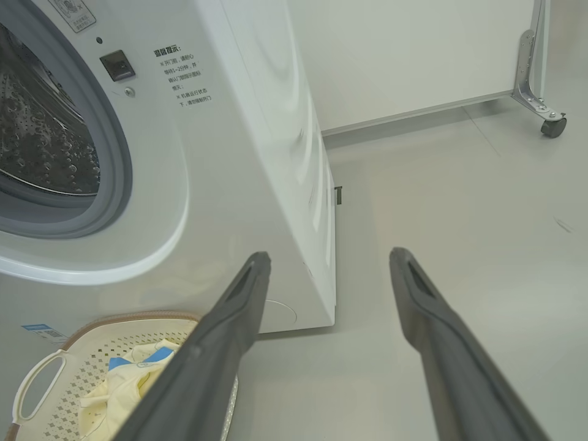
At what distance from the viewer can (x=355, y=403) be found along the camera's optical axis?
455 millimetres

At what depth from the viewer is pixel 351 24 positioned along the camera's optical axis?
0.816 meters

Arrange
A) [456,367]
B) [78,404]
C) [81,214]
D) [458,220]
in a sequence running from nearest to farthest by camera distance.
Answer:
[456,367] → [81,214] → [78,404] → [458,220]

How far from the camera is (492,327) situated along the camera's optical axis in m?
0.468

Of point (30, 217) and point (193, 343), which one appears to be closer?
point (193, 343)

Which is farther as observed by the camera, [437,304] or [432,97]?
[432,97]

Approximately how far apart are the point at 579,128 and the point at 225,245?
1.020 m

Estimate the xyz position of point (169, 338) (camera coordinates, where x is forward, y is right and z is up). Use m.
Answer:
(0.556, -0.223, -0.213)

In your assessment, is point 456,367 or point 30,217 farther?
point 30,217

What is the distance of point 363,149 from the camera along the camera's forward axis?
3.358 ft

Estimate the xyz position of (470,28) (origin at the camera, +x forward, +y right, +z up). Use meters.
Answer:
(0.787, 0.472, 0.519)

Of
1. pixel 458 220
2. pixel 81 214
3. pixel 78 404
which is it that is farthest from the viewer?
pixel 458 220

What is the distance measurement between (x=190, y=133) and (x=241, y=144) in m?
0.048

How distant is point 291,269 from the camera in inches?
17.16

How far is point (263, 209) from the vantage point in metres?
0.365

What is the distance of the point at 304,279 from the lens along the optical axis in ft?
1.468

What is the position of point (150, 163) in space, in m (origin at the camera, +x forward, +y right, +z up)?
(0.364, -0.159, 0.063)

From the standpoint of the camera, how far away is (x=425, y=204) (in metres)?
0.739

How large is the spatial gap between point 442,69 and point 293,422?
96.3 centimetres

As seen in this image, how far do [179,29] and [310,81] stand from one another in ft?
2.348

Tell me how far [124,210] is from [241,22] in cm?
26.6

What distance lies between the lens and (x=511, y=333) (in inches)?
17.77

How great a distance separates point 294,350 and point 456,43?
900 millimetres
